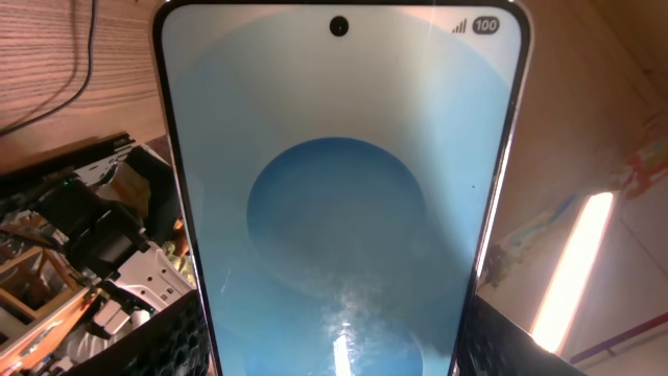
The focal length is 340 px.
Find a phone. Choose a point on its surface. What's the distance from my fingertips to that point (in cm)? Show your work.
Where the fingertips would meet: at (331, 308), depth: about 9.5 cm
Phone: at (339, 100), depth: about 6.6 cm
Ahead = object depth - fingertip depth = 6.6 - 9.5 = -2.9 cm
Right of the fingertips: about 0.2 cm
Down from the fingertips: about -5.1 cm
Total distance = sqrt(ahead^2 + right^2 + down^2) = sqrt((-2.9)^2 + 0.2^2 + (-5.1)^2) = 5.9 cm
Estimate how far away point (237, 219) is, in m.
0.076
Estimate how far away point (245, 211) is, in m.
0.075
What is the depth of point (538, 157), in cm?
84.4
